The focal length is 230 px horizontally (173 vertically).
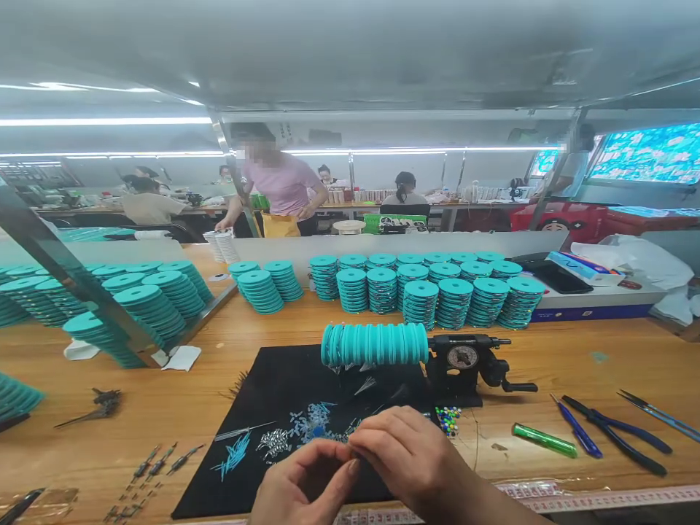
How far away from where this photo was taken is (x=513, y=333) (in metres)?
0.55

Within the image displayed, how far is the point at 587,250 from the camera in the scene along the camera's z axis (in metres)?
0.59

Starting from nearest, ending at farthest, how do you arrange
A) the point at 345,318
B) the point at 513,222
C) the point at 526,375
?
the point at 526,375, the point at 345,318, the point at 513,222

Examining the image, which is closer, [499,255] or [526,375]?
[526,375]

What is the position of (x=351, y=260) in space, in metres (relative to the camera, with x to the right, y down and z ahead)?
(0.006, -0.009, 0.687)

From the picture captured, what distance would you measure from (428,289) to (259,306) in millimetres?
480

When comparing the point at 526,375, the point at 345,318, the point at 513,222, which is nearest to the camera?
the point at 526,375

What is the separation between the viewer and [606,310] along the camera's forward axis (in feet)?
1.91

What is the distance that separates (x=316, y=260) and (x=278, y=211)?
2.915ft

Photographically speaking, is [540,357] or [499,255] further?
[499,255]

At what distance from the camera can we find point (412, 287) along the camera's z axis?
542 mm

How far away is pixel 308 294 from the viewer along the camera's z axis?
0.79m

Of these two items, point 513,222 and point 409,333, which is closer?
point 409,333

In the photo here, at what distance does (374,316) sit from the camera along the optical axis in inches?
25.65

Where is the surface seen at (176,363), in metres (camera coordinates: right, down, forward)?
(-0.380, 0.298, 0.554)

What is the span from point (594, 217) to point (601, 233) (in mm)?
114

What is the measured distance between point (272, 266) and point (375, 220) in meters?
0.73

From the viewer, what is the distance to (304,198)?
133.1cm

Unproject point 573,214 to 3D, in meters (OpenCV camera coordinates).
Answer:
(1.066, -0.302, 0.984)

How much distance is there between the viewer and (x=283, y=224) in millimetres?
977

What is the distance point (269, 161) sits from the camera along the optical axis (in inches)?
45.74

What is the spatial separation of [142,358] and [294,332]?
30.7 cm

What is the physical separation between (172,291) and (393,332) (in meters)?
0.58
